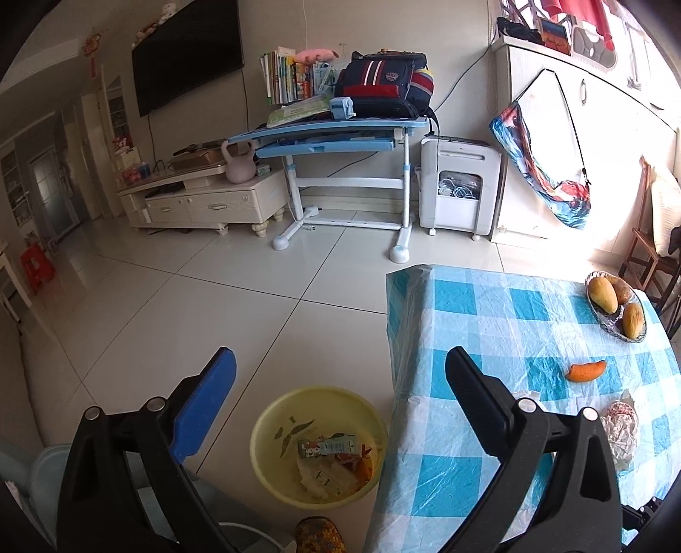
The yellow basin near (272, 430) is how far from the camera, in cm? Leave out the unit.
40.3
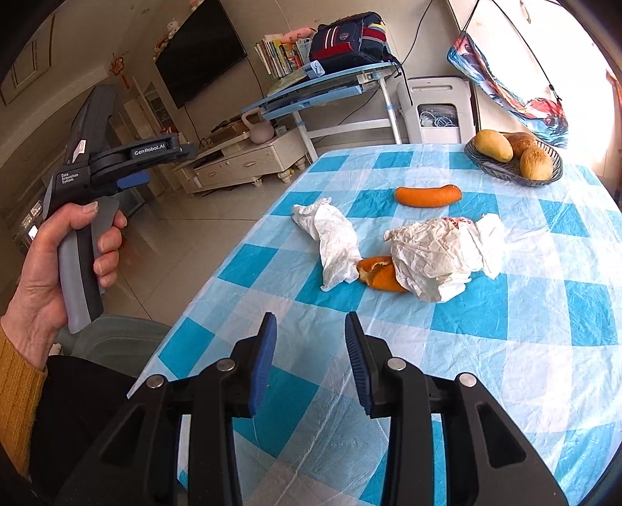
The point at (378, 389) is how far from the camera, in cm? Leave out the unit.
6.3
